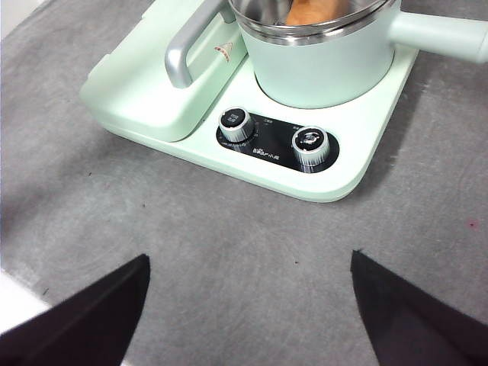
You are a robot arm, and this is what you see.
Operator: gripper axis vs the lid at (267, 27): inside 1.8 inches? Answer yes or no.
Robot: No
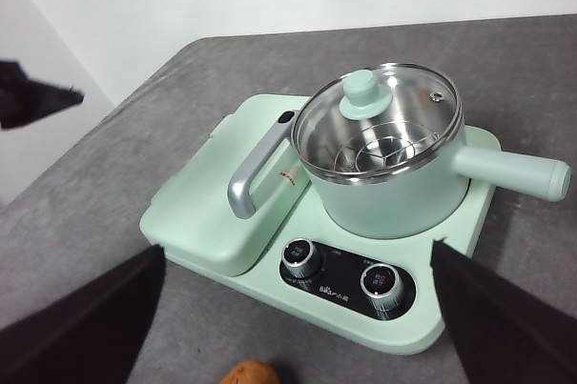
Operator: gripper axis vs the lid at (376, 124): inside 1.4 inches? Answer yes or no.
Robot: No
